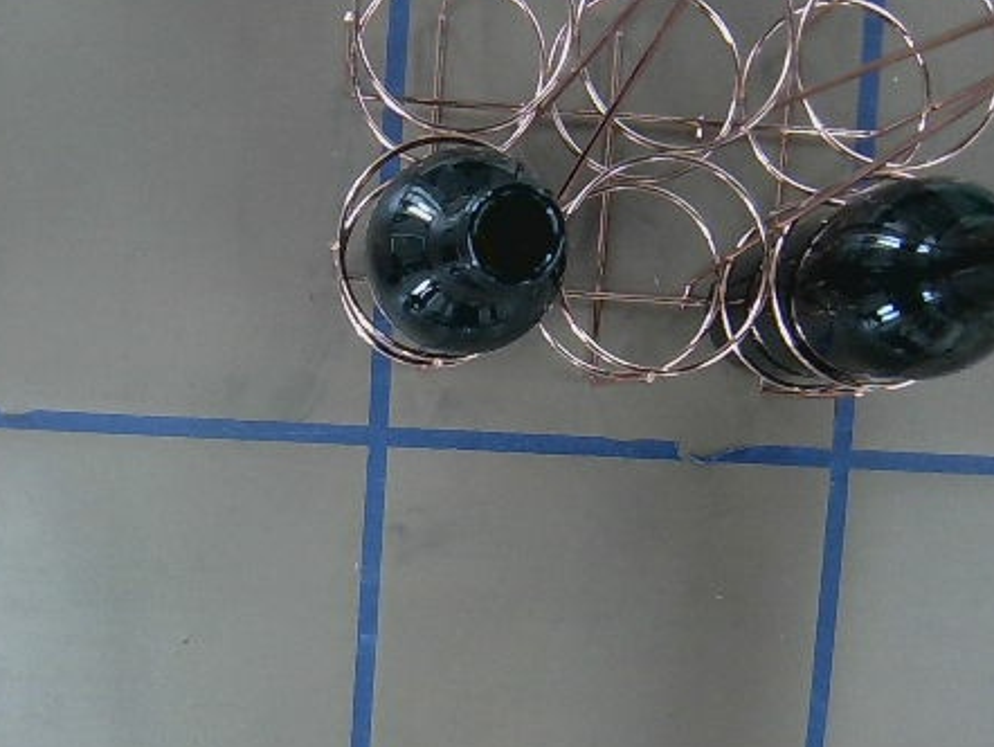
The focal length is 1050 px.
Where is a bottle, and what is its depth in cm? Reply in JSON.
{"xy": [464, 232], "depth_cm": 27.8}
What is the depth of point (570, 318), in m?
0.512
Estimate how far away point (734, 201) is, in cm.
52.2
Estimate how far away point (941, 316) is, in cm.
35.2
